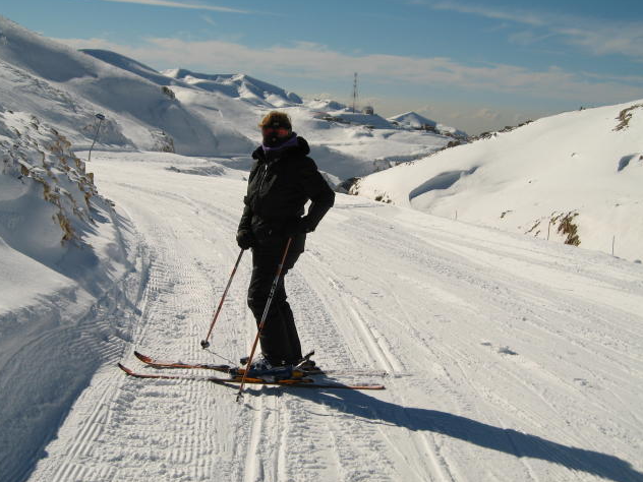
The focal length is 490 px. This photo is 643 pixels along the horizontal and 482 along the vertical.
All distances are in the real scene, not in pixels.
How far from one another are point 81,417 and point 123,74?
77.4 meters

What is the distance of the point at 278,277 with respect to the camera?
12.4ft

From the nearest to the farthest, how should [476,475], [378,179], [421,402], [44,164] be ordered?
[476,475] → [421,402] → [44,164] → [378,179]

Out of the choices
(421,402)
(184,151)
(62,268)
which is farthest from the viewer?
(184,151)

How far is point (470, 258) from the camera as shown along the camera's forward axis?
897 centimetres

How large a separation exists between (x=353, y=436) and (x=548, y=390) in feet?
6.00

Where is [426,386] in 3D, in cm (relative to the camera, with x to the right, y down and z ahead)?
(85, 117, 396)

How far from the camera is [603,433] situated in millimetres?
3386

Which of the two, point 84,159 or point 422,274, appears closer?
point 422,274

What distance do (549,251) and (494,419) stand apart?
670cm

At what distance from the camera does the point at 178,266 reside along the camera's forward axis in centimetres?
697

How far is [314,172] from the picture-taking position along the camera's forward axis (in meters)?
3.69

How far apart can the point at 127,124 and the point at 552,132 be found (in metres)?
46.2

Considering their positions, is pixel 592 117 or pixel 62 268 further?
pixel 592 117

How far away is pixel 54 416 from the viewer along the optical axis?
9.70ft

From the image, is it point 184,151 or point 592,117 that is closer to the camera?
point 592,117

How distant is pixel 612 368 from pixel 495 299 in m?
2.12

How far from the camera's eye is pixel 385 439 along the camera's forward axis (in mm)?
3171

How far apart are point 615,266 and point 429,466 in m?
7.02

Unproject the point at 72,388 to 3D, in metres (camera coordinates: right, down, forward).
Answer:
(-1.66, 0.99, 3.29)

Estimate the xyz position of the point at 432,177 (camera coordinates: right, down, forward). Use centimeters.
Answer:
(475, -271, 2100)

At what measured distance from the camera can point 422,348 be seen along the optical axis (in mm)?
4770

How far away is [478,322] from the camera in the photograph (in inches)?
221
